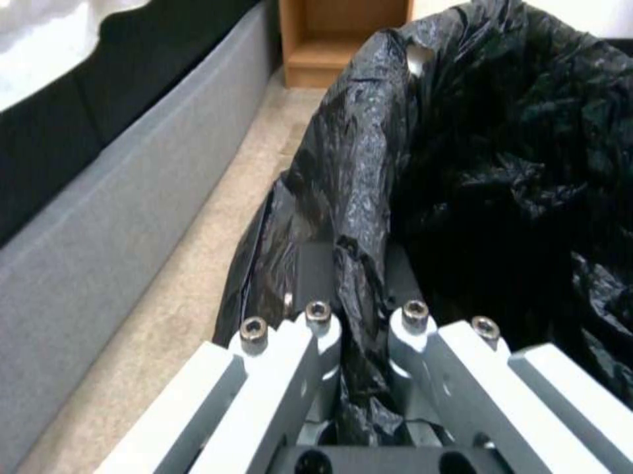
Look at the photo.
**Question:** So how far is the spot at (275,129) from the spot at (55,314)? Answer in inches. No need to be exact. Say it as you would aloud.
**Answer:** Twenty-five inches.

**Question:** The spot at (137,269) — depth? Answer in inches. No need to be exact. Say it as you would aloud.
**Answer:** Twenty-one inches.

**Question:** Depth comparison between the spot at (469,29) and the spot at (401,336): which is farther?
**Answer:** The spot at (469,29).

**Question:** camera distance: the spot at (55,314) less than the spot at (561,117)? Reply YES or NO.
**Answer:** NO.

**Question:** From the spot at (469,29), how far is the spot at (401,336)? Answer in inches. No need to be exact. Say it as you would aloud.
**Answer:** Five inches.

**Question:** Going by depth from the camera, is the spot at (275,129) the nearer one relative to the spot at (441,411)? Reply YES or NO.
**Answer:** NO.

